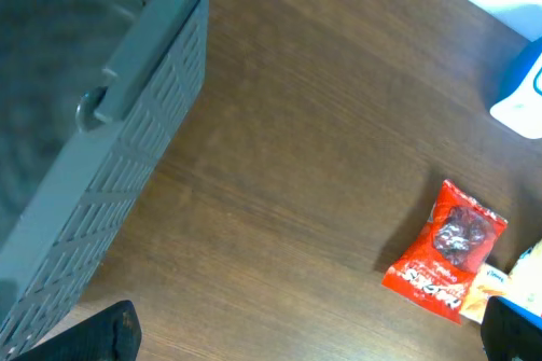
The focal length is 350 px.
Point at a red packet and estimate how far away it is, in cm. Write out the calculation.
Location: (431, 275)
Opposite edges: (419, 304), (476, 201)
Size in the image = sqrt((476 - 419)^2 + (304 - 201)^2) = 118 px
Actual size ≈ 15.8 cm
Distance = focal length * actual size / size in the image = 350 * 15.8 / 118 = 46.9 cm
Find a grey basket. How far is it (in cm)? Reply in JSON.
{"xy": [38, 269], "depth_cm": 15.0}
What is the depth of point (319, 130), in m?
0.458
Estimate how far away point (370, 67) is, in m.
0.476
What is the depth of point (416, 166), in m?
0.484
